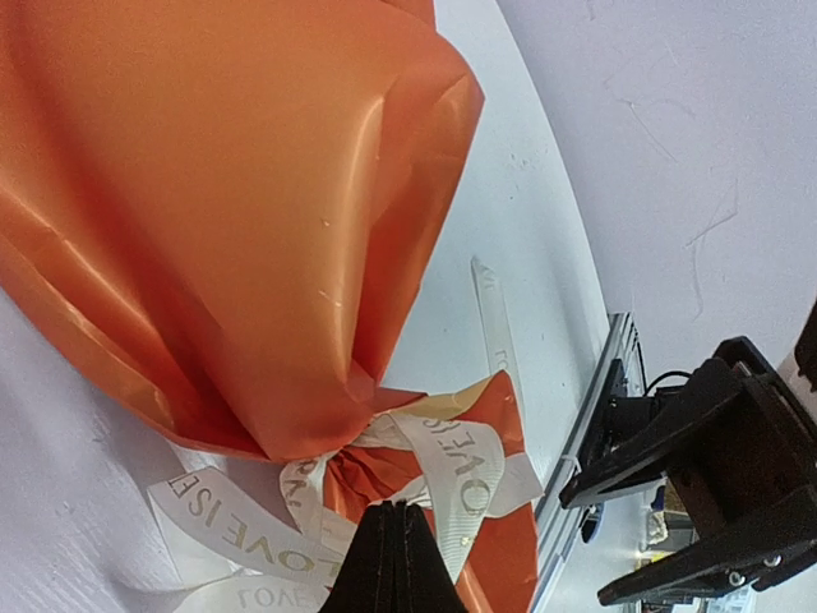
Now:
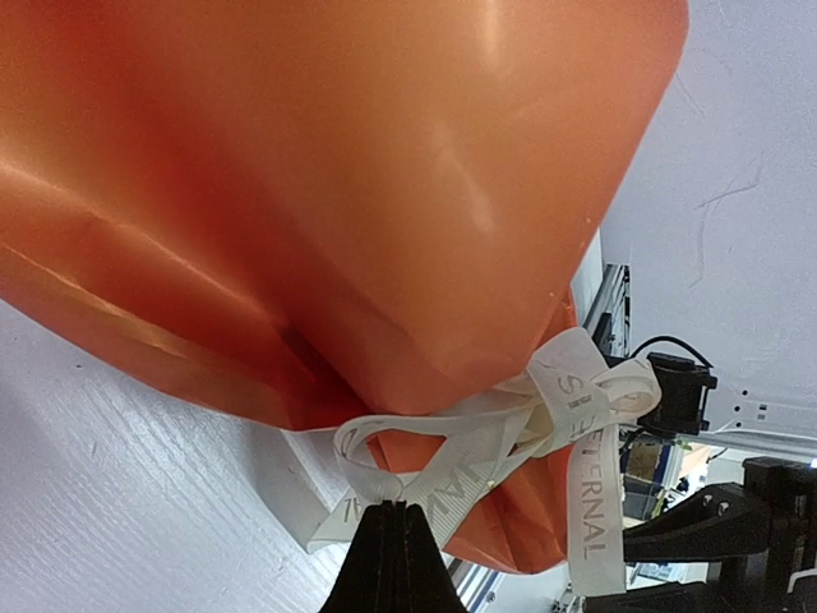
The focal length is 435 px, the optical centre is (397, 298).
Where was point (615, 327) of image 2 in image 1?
[629, 371]
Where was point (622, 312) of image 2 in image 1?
[636, 357]
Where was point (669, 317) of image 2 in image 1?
[680, 351]
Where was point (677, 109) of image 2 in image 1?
[651, 159]
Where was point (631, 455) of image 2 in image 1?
[666, 491]
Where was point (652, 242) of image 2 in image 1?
[651, 285]
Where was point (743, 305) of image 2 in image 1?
[747, 327]
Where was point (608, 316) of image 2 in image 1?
[618, 361]
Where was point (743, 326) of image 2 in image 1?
hidden
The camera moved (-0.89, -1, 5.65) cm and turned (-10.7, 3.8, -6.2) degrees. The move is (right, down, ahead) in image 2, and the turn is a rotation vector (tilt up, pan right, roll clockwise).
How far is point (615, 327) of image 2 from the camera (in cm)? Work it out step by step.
Match in image 1: (629, 371)
Lens distortion: too large to triangulate
Estimated depth ~ 57.8 cm
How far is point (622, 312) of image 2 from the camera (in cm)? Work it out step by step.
Match in image 1: (636, 357)
Lens distortion: too large to triangulate
Estimated depth ~ 60.4 cm
